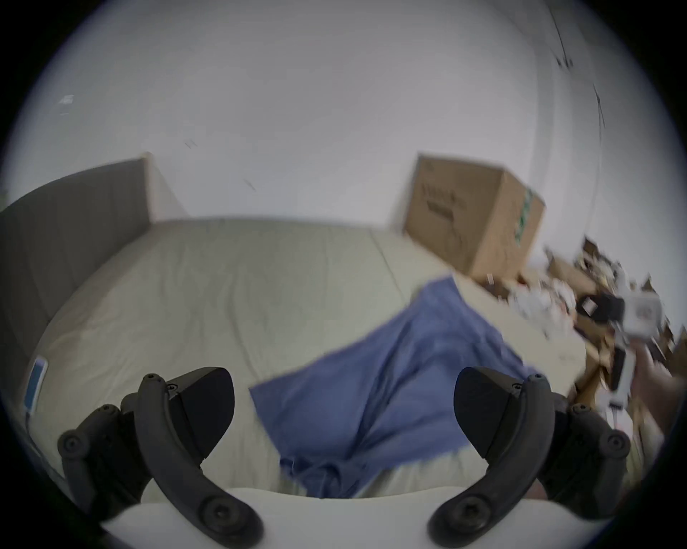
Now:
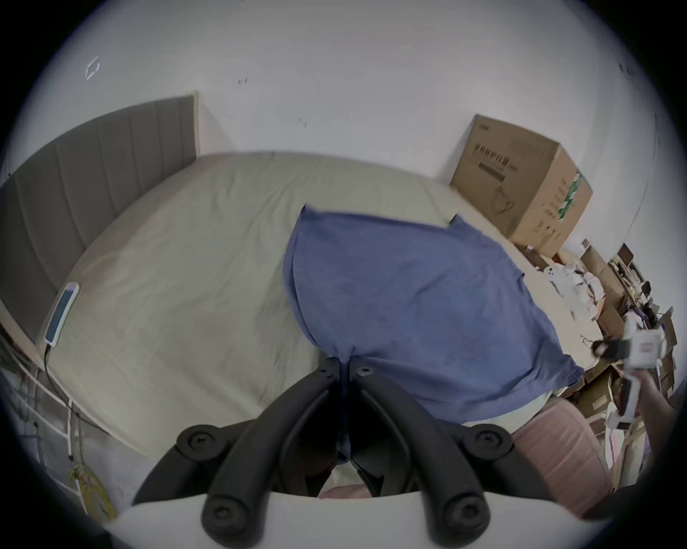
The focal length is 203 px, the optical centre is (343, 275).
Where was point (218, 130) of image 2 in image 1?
[171, 196]
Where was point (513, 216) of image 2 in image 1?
[468, 251]
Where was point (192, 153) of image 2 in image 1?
[146, 220]
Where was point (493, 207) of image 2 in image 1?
[447, 246]
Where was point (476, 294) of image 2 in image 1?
[434, 358]
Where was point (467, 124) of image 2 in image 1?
[411, 163]
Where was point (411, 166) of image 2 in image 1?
[361, 219]
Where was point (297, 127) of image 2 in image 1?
[246, 191]
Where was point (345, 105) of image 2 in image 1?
[291, 164]
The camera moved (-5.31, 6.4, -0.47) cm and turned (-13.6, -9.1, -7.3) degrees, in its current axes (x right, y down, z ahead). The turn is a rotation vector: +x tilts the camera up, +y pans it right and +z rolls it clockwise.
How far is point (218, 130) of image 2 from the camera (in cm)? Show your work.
In image 1: (171, 196)
Lens distortion: too large to triangulate
Depth by eye ~ 76.5 cm
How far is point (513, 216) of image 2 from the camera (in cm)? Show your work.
In image 1: (468, 251)
Lens distortion: too large to triangulate
Depth by eye ~ 64.9 cm
